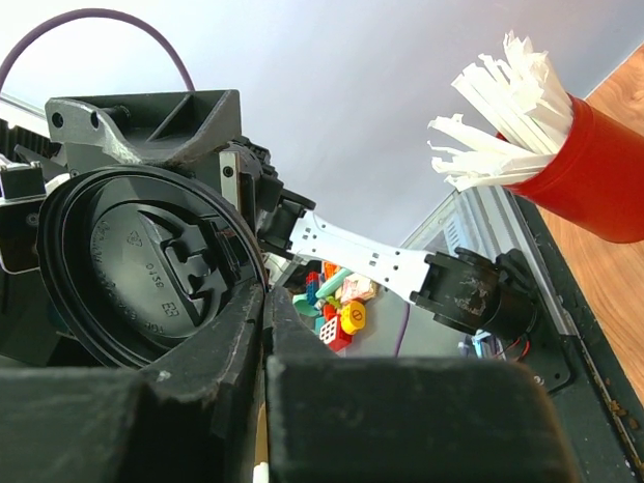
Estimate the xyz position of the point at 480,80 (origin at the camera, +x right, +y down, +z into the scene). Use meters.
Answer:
(0.161, -0.165, 0.467)

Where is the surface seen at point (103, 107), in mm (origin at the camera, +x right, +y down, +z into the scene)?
(-107, -65, 206)

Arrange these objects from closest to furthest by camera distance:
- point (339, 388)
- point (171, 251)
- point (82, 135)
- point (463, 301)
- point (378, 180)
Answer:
point (339, 388)
point (171, 251)
point (82, 135)
point (463, 301)
point (378, 180)

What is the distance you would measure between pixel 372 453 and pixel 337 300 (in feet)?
3.21

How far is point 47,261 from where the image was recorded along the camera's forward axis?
0.521 feet

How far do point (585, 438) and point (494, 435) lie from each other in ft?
1.70

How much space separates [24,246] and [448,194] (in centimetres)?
71.2

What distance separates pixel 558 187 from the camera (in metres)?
0.44

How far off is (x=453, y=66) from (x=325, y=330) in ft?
1.93

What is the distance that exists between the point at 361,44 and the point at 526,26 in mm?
223

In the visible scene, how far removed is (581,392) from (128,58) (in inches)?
29.15

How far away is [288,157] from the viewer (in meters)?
0.78

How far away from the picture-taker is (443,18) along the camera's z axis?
2.035ft

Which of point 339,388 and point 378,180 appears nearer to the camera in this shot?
point 339,388

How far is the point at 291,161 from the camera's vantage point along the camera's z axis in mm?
783

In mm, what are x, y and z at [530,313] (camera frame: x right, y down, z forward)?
(242, 84, 543)

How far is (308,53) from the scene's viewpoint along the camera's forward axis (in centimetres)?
65.4

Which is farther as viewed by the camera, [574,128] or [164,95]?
[574,128]

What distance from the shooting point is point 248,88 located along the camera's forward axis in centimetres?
69.3

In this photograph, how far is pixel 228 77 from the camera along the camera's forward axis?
679 mm

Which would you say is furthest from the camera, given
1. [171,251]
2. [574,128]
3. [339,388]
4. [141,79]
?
[141,79]

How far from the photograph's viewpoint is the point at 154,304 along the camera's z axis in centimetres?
16.4

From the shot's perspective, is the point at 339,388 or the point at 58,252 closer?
the point at 339,388
